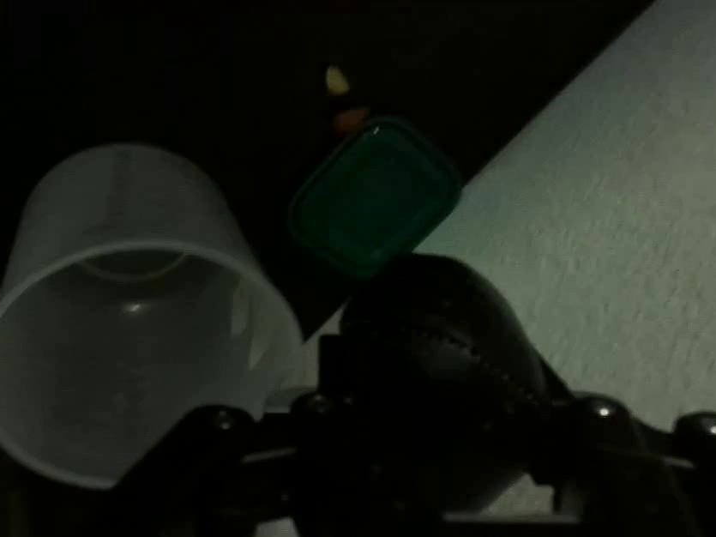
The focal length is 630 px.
[request] teleop here, will the green lid at x=375, y=198 fit between the pads at 40 millimetres open?
[reply] nope
[request] How far into the scene is the green lid at x=375, y=198, counting from the camera? Report lengths in mm. Digits only.
[reply] 370
